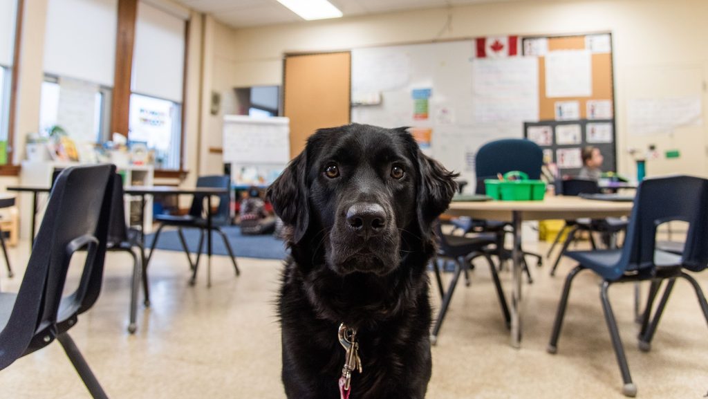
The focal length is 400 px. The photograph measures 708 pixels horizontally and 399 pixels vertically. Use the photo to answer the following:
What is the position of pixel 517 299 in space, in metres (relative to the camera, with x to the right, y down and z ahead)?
(0.76, 0.47, 1.84)

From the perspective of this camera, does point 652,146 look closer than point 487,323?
No

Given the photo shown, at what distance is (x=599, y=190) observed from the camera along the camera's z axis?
9.95 ft

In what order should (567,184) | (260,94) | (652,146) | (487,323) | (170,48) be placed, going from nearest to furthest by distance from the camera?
(487,323) → (567,184) → (652,146) → (170,48) → (260,94)

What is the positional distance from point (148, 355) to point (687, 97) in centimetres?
669

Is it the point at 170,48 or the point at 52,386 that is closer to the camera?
the point at 52,386

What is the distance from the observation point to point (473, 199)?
1.84 metres

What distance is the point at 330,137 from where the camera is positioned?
1.08 meters

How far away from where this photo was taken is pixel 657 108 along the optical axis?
5293mm

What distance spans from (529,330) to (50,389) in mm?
2095

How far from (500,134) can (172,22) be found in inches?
214

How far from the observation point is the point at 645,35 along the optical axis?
5375mm

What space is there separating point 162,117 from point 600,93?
658 centimetres

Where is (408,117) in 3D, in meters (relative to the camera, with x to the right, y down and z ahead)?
(0.84, -1.26, 6.11)

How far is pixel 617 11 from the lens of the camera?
5461 mm

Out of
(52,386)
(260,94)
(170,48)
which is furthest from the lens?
(260,94)

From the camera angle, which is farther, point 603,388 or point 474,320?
point 474,320

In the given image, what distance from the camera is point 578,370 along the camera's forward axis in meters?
1.60

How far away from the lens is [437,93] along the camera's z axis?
5.98 meters

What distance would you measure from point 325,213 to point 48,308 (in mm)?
639

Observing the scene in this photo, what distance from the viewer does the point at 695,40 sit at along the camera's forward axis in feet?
17.3

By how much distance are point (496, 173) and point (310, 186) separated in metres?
2.41

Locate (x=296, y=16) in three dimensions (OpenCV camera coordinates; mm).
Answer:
(-939, -3018, 6508)
